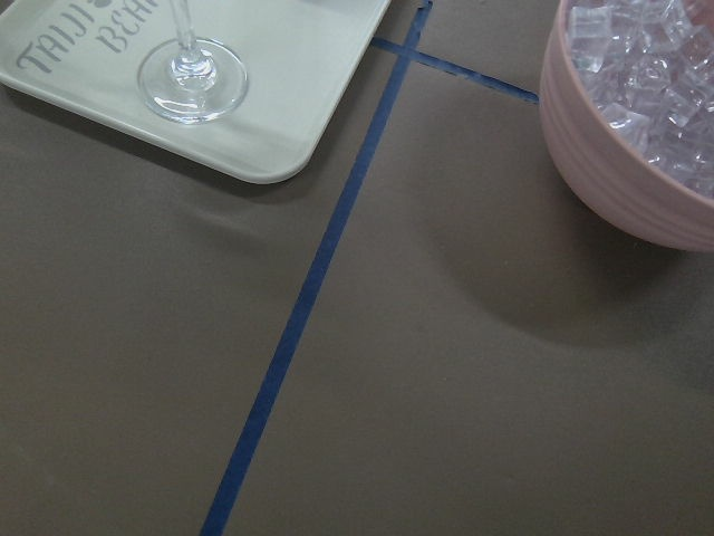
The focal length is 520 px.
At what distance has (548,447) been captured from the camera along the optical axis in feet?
0.92

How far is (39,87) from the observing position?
0.33 metres

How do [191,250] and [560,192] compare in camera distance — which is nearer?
[191,250]

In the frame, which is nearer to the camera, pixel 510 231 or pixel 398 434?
pixel 398 434

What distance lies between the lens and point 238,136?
332mm

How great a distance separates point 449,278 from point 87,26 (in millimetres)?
298

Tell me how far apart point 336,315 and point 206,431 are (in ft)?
0.30

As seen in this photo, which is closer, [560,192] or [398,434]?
[398,434]

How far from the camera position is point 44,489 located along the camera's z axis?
0.24m

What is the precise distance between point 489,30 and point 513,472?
0.32 metres

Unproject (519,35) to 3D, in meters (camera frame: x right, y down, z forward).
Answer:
(0.125, -0.183, 0.402)

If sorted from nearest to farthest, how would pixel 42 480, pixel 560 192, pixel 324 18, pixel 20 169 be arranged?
pixel 42 480
pixel 20 169
pixel 560 192
pixel 324 18

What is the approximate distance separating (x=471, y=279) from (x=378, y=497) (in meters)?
0.13

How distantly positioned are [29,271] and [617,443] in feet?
1.11

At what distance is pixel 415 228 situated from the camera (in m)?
0.32

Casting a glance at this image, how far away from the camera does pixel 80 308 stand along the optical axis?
279 mm

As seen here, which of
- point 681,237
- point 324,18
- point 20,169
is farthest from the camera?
point 324,18

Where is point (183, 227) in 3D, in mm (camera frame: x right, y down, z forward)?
(-102, -26, 305)

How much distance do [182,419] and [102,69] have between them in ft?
0.77

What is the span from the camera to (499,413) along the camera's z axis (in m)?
0.28

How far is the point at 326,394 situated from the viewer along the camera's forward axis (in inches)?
10.92

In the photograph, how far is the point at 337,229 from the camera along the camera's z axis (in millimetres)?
317

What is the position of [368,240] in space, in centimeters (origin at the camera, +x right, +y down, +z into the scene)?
(0.7, -1.9, 31.6)
